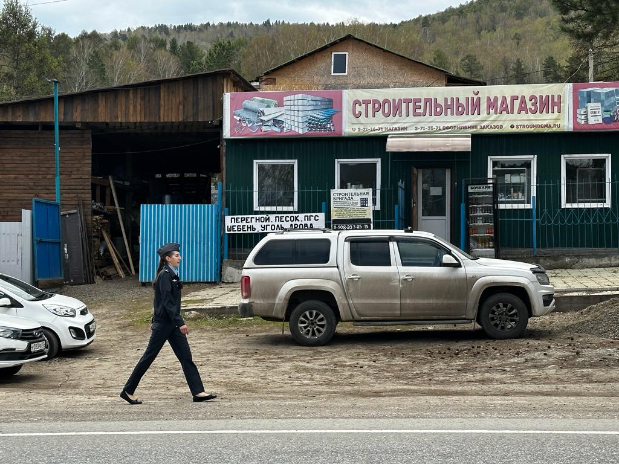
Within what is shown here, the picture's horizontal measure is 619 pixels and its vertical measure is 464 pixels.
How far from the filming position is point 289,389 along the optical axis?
9430mm

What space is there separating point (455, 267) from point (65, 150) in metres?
15.4

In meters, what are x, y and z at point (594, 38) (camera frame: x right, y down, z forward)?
(12.54, -8.52, 33.00)

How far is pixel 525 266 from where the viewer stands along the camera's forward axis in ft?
40.2

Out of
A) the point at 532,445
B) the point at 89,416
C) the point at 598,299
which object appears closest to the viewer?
the point at 532,445

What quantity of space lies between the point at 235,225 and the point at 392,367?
1025 cm

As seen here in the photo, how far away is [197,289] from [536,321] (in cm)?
904

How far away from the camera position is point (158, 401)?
8.83m

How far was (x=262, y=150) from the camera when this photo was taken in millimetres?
20672

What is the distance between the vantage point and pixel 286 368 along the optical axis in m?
10.9

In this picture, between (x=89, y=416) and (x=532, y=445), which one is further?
(x=89, y=416)

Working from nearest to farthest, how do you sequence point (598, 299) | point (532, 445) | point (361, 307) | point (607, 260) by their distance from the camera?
point (532, 445)
point (361, 307)
point (598, 299)
point (607, 260)

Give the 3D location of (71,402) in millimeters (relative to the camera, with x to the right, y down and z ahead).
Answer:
(-2833, 2022, 8914)

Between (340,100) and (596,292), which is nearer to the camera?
(596,292)

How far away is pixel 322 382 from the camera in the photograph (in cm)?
984

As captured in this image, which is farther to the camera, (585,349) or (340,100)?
(340,100)

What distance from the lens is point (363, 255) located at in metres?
12.4

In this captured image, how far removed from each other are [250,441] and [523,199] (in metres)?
14.9

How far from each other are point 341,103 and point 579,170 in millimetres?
6495

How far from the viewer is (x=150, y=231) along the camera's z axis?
66.9 feet

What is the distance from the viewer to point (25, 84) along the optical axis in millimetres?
57125

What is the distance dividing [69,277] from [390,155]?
1001 cm

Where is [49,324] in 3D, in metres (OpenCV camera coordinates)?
(-4.27, 1.51, 12.32)
